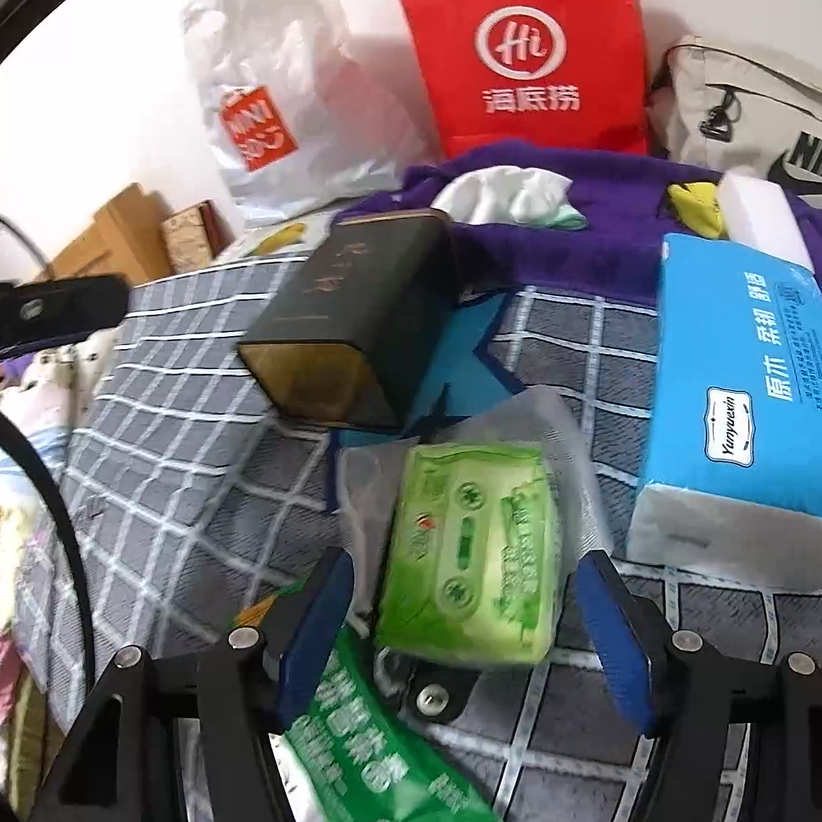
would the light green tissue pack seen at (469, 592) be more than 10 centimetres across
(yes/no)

No

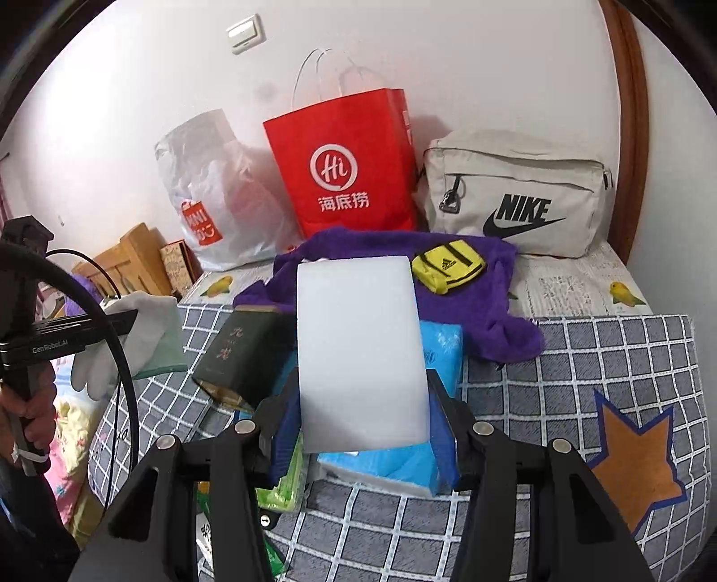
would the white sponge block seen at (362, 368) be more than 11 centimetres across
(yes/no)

No

